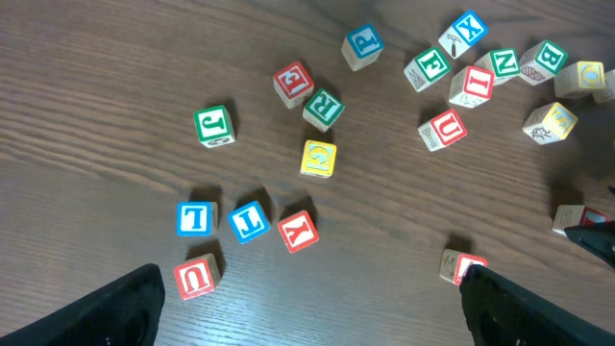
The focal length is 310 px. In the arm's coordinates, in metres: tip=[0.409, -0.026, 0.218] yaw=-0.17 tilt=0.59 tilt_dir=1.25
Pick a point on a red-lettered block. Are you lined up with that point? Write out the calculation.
Red-lettered block: at (298, 230)
Spot straight below the gripper: (287, 236)
Offset right in the picture ≈ 0.010 m
Offset up in the picture ≈ 0.005 m
Picture right, in the arm's axes = (cos(yaw), sin(yaw)) = (cos(-0.17), sin(-0.17)) = (0.986, -0.169)
Picture up, in the arm's axes = (-sin(yaw), cos(yaw)) = (0.169, 0.986)
Move = offset right × picture right + offset up × picture up = 0.010 × (0.986, -0.169) + 0.005 × (0.169, 0.986) = (0.011, 0.003) m
New position = tip + move = (0.409, -0.026) + (0.011, 0.003) = (0.420, -0.023) m
Length of the move = √(0.011² + 0.003²) = 0.011 m
Lined up (within 0.02 m)? 0.011 < 0.02, so yes
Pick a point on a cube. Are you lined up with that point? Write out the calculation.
Cube: at (428, 67)
Spot straight below the gripper: (287, 236)
Offset right in the picture ≈ 0.138 m
Offset up in the picture ≈ 0.165 m
Picture right, in the arm's axes = (cos(yaw), sin(yaw)) = (cos(-0.17), sin(-0.17)) = (0.986, -0.169)
Picture up, in the arm's axes = (-sin(yaw), cos(yaw)) = (0.169, 0.986)
Move = offset right × picture right + offset up × picture up = 0.138 × (0.986, -0.169) + 0.165 × (0.169, 0.986) = (0.164, 0.139) m
New position = tip + move = (0.409, -0.026) + (0.164, 0.139) = (0.573, 0.113) m
Length of the move = √(0.164² + 0.139²) = 0.215 m
Lined up (within 0.02 m)? 0.215 ≥ 0.02, so no
